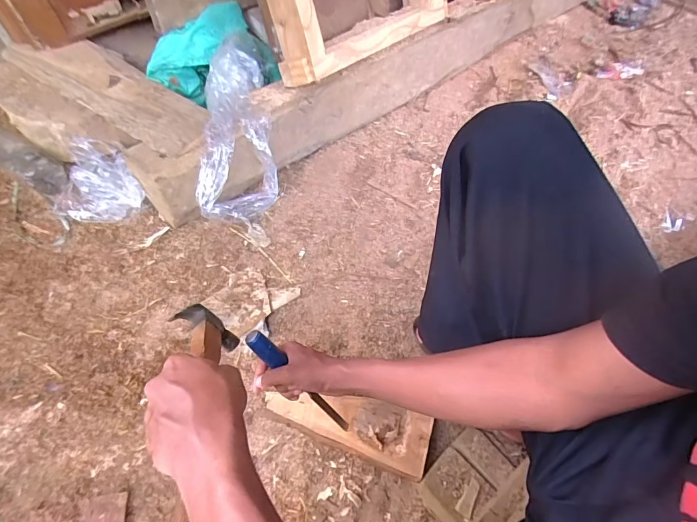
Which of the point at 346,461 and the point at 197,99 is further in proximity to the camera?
the point at 197,99

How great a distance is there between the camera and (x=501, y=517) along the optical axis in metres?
0.50

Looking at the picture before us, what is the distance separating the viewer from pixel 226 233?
0.83m

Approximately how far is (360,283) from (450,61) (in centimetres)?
81.5

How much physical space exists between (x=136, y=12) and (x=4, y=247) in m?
0.71

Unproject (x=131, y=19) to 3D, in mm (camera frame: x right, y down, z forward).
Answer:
(-590, -657, 1062)

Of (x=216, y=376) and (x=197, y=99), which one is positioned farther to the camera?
(x=197, y=99)

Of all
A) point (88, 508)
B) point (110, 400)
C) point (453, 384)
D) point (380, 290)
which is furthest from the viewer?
point (380, 290)

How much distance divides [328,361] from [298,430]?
0.19m

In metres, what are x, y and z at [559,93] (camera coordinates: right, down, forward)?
(0.673, -0.535, 1.245)

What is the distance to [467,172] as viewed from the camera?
35.2cm

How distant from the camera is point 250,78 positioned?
962 mm

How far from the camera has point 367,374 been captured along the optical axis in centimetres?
46.6

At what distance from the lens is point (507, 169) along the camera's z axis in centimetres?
33.6

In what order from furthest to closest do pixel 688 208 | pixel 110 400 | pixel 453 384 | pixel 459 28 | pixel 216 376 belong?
1. pixel 459 28
2. pixel 688 208
3. pixel 110 400
4. pixel 453 384
5. pixel 216 376

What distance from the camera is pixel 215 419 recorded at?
0.880 feet

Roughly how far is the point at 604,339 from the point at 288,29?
2.831 ft

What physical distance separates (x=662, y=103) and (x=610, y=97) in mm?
165

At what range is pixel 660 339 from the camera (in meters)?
0.28

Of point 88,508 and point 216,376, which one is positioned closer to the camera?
point 216,376

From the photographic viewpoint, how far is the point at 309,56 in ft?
2.78

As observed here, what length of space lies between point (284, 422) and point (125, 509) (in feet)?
0.80

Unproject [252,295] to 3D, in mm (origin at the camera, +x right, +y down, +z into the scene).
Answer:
(-184, 67, 749)
